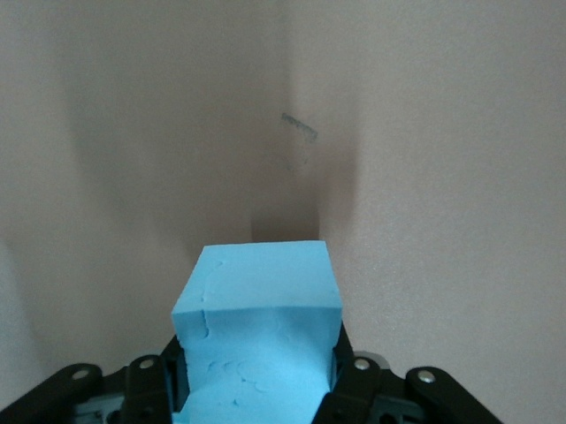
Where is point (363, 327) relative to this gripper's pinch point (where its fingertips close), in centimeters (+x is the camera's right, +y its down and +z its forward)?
(5.5, 0.2, 3.4)

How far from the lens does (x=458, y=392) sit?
3.92 inches

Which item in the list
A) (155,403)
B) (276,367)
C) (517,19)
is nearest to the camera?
(155,403)

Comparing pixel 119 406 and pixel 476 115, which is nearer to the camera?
pixel 119 406

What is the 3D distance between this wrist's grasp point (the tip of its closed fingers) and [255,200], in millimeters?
73

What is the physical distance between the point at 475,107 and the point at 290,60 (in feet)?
0.293

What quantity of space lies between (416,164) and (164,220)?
5.32 inches

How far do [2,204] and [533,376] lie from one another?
1.057 ft

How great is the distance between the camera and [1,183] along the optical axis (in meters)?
0.189

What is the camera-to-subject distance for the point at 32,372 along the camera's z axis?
0.228 metres

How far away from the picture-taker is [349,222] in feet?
0.592

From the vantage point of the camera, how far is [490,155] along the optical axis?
0.541 feet

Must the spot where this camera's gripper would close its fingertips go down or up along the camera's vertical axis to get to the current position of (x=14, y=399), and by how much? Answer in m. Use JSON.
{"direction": "down", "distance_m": 0.064}

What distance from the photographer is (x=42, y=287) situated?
8.17 inches

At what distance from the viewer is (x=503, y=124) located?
0.526ft

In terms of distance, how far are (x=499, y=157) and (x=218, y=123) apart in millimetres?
138

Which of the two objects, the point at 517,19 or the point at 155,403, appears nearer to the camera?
the point at 155,403

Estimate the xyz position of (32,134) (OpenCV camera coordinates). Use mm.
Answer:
(-134, -43, 180)

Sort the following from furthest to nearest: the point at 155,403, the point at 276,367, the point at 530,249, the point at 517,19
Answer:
the point at 530,249, the point at 517,19, the point at 276,367, the point at 155,403

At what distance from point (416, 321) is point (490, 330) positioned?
4.2 cm

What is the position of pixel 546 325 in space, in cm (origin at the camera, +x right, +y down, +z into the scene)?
(14.5, 6.1, 18.8)

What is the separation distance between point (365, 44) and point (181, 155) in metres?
0.104

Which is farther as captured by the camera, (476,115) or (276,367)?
(476,115)

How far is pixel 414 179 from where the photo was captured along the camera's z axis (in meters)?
0.171

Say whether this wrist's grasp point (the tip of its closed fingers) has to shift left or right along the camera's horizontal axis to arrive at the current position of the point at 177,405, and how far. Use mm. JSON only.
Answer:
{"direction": "left", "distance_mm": 27}

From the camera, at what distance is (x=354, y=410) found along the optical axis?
0.086m

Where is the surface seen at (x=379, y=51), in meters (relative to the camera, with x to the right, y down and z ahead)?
(0.043, -0.075, 0.155)
